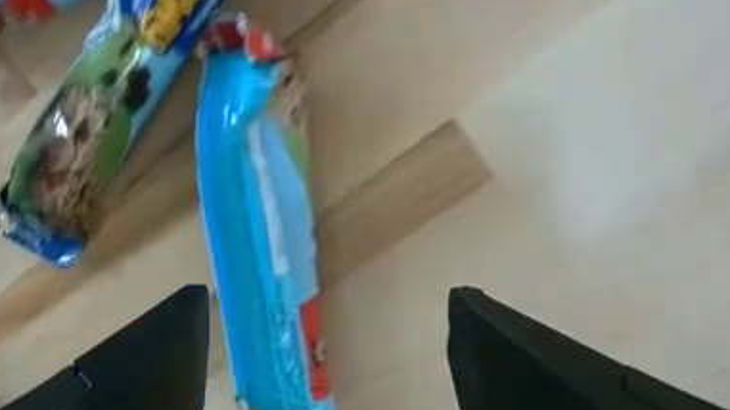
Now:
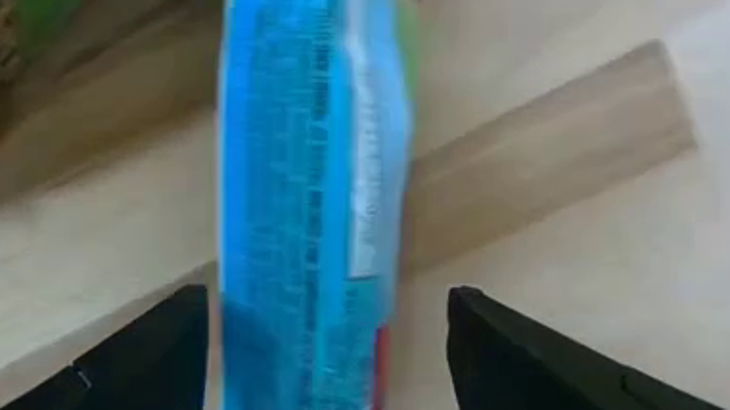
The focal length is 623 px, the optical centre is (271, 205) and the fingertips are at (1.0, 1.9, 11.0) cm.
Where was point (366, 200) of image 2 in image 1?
[276, 233]
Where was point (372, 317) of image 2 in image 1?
[293, 296]
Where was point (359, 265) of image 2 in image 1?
[279, 267]
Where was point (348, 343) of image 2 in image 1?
[282, 313]
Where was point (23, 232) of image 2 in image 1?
[113, 281]
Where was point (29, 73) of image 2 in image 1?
[106, 193]
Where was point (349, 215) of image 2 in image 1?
[267, 242]
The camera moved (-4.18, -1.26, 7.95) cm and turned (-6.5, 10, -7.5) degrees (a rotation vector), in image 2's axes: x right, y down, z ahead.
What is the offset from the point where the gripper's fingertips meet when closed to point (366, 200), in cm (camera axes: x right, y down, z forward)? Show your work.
Match in image 1: (276, 233)
Lens distortion: small
Without the rotation = (276, 233) rotated by (6.5, -10, 7.5) degrees = (167, 155)
Disparity in x = 167 - 366 = -199 px
Pixels from centre = 167 - 271 = -104 px
Depth = (focal length * move right - pixels from centre * move ahead) / disparity = (623 * (-4.18) - (-104) * 7.95) / (-199) = (-2604.14 - (-826.8)) / (-199) = -1777.34 / (-199) = 8.9 cm
Right of the camera = (x - centre x) * depth / focal length = (366 - 271) * 8.9 / 623 = 1.4 cm
Down from the camera = (y - centre y) * depth / focal length = (200 - 205) * 8.9 / 623 = -0.1 cm
From the fingertips = (right, down, depth) - fingertips = (1.4, -0.1, 8.9) - (1.0, 1.9, 11.0) = (0.4, -2.0, -2.1) cm
Would the fingertips close on that exact spot? no
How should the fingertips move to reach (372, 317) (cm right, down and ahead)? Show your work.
Match in image 1: (293, 296)
Lens distortion: small
Without the rotation = (293, 296) rotated by (6.5, -10, 7.5) degrees = (177, 220)
Disparity in x = 177 - 372 = -195 px
Pixels from centre = 177 - 271 = -94 px
Depth = (focal length * move right - pixels from centre * move ahead) / disparity = (623 * (-4.18) - (-94) * 7.95) / (-195) = (-2604.14 - (-747.3)) / (-195) = -1856.84 / (-195) = 9.5 cm
Right of the camera = (x - centre x) * depth / focal length = (372 - 271) * 9.5 / 623 = 1.5 cm
Down from the camera = (y - centre y) * depth / focal length = (317 - 205) * 9.5 / 623 = 1.7 cm
From the fingertips = (right, down, depth) - fingertips = (1.5, 1.7, 9.5) - (1.0, 1.9, 11.0) = (0.5, -0.2, -1.5) cm
Would the fingertips close on that exact spot? yes
